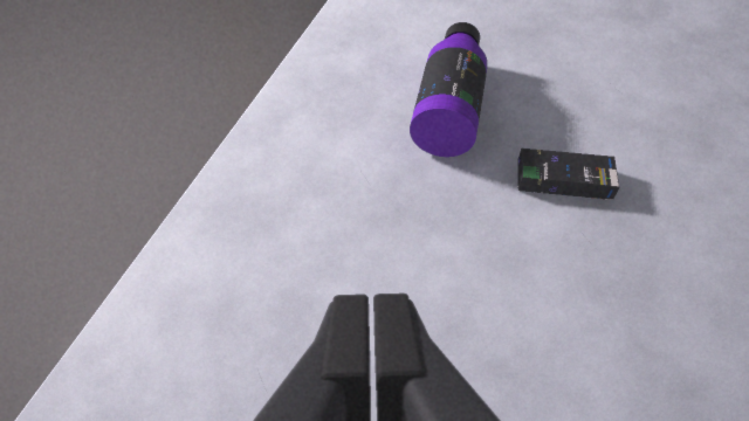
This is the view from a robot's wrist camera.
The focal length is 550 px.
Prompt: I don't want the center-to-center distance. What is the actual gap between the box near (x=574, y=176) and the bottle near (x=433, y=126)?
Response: 0.035 metres

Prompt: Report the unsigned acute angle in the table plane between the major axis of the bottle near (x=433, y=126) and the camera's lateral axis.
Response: 77 deg

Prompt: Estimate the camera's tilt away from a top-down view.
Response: 37 deg

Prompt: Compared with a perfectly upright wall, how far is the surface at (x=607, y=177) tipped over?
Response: 90 deg

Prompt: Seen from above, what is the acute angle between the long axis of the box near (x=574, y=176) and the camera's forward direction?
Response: 81 deg

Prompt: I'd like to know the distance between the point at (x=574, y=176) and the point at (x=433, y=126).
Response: 0.106 metres

